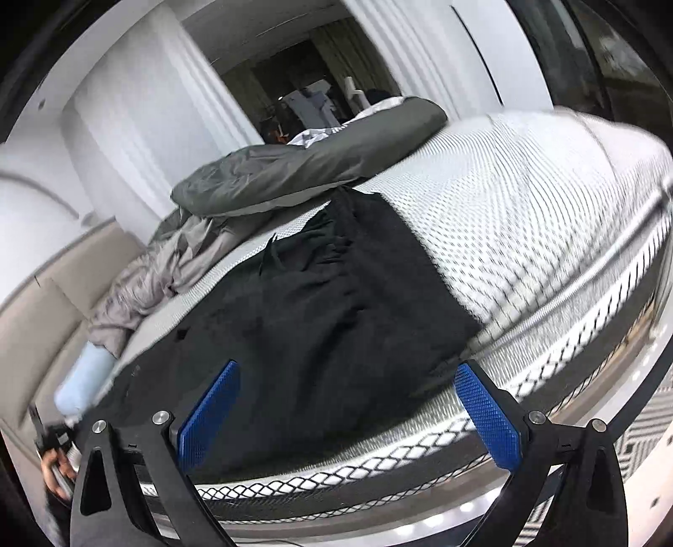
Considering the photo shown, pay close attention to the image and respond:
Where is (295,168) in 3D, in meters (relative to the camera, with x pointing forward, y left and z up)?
(0.624, 0.122, 0.308)

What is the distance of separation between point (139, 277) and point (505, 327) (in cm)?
127.7

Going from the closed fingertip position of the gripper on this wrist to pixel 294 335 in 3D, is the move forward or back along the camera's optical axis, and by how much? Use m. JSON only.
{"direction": "forward", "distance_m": 0.066}

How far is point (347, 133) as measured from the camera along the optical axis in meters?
0.63

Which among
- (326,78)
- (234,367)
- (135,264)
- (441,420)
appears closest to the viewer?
(234,367)

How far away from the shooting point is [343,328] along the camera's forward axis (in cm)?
18.0

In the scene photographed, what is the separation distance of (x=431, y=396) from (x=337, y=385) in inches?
2.87

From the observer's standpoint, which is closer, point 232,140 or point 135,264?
point 135,264

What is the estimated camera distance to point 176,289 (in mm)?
861

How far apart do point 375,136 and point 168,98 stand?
1.95m

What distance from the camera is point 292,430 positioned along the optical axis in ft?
0.47

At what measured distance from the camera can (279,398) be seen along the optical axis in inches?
6.32

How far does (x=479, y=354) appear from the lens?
17.7cm

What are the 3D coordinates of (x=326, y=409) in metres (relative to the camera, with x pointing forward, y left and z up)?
(0.146, 0.010, -0.077)

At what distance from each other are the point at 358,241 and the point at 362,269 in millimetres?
59

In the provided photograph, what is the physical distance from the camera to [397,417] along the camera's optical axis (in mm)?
166

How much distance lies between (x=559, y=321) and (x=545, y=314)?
15 mm

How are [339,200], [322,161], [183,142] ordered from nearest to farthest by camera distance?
[339,200], [322,161], [183,142]

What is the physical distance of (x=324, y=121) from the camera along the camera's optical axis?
11.311 feet

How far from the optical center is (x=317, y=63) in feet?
10.09

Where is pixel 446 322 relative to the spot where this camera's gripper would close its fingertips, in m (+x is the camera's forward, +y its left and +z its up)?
(0.034, -0.069, 0.012)

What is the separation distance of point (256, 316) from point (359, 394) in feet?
0.47

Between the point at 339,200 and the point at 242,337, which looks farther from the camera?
the point at 339,200

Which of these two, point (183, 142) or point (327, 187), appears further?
point (183, 142)

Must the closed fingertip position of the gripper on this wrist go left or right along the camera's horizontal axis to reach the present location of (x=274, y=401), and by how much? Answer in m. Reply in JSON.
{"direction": "left", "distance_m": 0.048}

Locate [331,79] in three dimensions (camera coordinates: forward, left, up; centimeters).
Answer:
(324.3, 17.5, 337.8)

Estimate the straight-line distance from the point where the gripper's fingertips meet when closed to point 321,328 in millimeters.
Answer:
58
